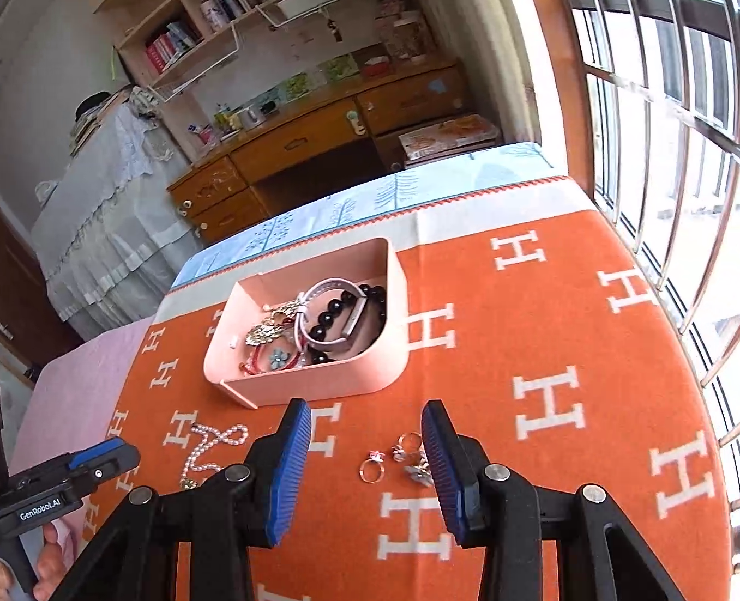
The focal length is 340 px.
Q1. Which is closer: the point at (429, 145), the point at (403, 325)? Tell me briefly.
A1. The point at (403, 325) is nearer the lens.

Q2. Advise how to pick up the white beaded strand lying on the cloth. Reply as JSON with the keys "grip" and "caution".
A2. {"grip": "pinch a section of the strand gently between the fingertips", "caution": "lift slowly so it doesn't snag or snap"}

Q3. How far into the scene is the pink box near (318, 384), counting from the camera? Round it. Tell me briefly.
A3. It's about 10 in away.

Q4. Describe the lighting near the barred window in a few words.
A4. Bright daylight, overexposed outside

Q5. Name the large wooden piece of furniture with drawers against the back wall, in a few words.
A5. A wooden desk

Q6. What distance is the point at (311, 255) from the camera at? Round it. Tell me briefly.
A6. Looks like 17 in.

